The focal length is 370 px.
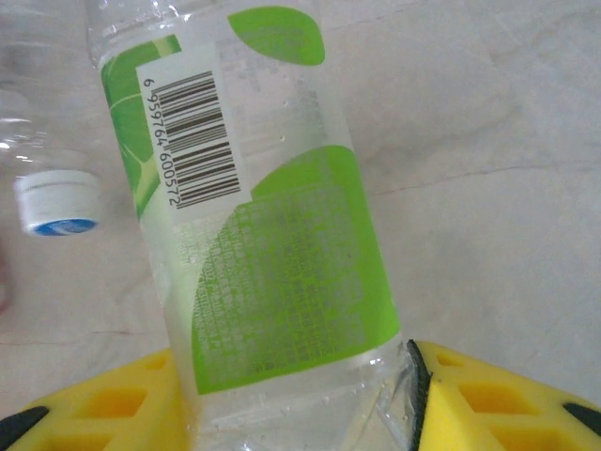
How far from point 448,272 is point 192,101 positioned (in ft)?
0.363

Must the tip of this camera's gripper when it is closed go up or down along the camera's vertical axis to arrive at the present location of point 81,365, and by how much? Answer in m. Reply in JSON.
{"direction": "down", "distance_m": 0.039}

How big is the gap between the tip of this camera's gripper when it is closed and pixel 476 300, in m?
0.077

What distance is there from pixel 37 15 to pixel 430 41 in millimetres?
239

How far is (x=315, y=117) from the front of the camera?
7.3cm

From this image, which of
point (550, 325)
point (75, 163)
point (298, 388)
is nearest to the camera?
point (298, 388)

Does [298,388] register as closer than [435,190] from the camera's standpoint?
Yes

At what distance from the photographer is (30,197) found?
0.154m

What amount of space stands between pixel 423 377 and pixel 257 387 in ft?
0.119

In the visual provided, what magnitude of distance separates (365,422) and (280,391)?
0.061 ft

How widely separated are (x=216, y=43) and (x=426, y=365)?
0.261 feet

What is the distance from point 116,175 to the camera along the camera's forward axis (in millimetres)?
198

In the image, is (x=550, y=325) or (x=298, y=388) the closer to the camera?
(x=298, y=388)

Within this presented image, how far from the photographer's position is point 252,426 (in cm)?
6.9

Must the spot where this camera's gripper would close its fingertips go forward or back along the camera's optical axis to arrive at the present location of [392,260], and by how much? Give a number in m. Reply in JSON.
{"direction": "forward", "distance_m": 0.053}

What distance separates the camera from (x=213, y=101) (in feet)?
0.233

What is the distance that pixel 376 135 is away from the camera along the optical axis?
152 mm

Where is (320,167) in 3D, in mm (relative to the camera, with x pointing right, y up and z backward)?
(5, 11, -72)

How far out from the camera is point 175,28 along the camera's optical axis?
0.073 m

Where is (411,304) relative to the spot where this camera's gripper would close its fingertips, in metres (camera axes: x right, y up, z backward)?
(0.043, 0.005, -0.049)

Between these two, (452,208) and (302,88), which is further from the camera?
(452,208)

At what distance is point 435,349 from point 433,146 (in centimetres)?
8.6

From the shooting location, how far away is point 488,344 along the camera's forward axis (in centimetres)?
13.2

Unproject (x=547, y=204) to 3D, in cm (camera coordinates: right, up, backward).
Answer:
(8.9, 0.8, -12.9)

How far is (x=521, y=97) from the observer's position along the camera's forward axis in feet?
0.441

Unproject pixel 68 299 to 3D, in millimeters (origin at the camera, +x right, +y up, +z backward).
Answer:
(-126, -40, -203)

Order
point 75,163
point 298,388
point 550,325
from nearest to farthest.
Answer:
1. point 298,388
2. point 550,325
3. point 75,163
